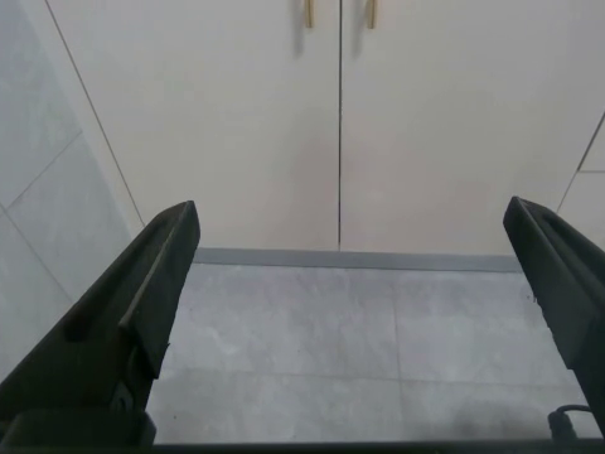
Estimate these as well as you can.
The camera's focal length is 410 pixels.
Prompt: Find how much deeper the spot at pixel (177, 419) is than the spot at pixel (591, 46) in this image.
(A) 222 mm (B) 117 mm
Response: (A)

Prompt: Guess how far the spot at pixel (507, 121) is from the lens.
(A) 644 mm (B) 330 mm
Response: (A)

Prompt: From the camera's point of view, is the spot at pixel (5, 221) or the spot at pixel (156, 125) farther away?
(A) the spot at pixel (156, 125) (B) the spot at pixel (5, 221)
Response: (A)

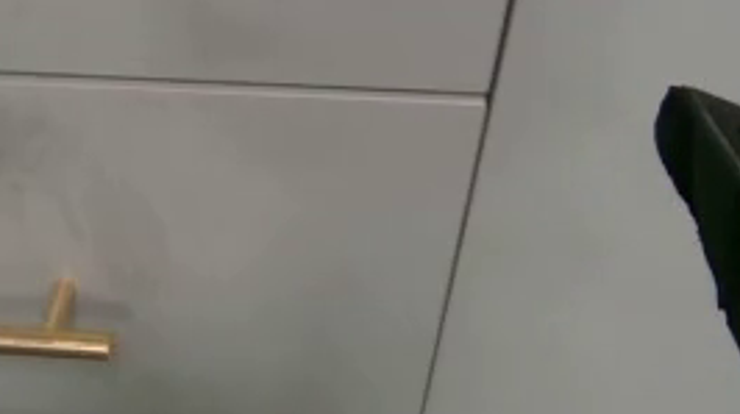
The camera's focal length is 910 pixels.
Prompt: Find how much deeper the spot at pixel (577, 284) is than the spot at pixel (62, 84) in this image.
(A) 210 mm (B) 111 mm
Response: (B)

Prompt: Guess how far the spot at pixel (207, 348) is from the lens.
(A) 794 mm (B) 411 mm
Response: (B)

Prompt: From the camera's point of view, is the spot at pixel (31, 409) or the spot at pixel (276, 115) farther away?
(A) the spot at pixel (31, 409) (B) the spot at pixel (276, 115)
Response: (A)

